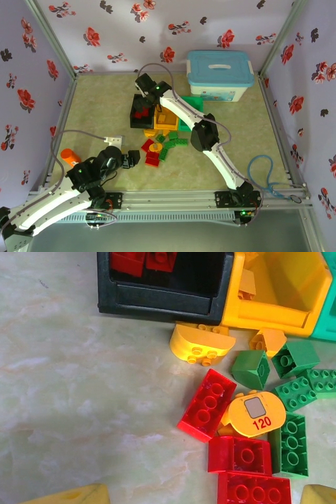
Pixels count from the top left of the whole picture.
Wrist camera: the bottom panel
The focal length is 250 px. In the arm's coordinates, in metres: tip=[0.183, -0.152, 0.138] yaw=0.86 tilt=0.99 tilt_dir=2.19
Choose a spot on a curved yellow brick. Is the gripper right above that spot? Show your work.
Curved yellow brick: pixel (201, 344)
Where the gripper would land: (152, 501)
Gap right in the image: about 0.028 m
Gap up in the image: about 0.141 m
Image right, in the arm's axes = (cos(yaw), sin(yaw)) = (cos(0.86), sin(0.86)) = (0.652, 0.758)
Image up, in the arm's axes = (-sin(yaw), cos(yaw)) = (-0.758, 0.652)
Move = gap right * image right + gap up * image up = 0.028 * (0.652, 0.758) + 0.141 * (-0.758, 0.652) = (-0.089, 0.113) m
Goal = tip + move = (0.183, -0.152) + (-0.089, 0.113) = (0.094, -0.039) m
Length of the move = sqrt((-0.089)^2 + 0.113^2) = 0.144 m
Lined up (within 0.02 m)? 0.144 >= 0.02, so no
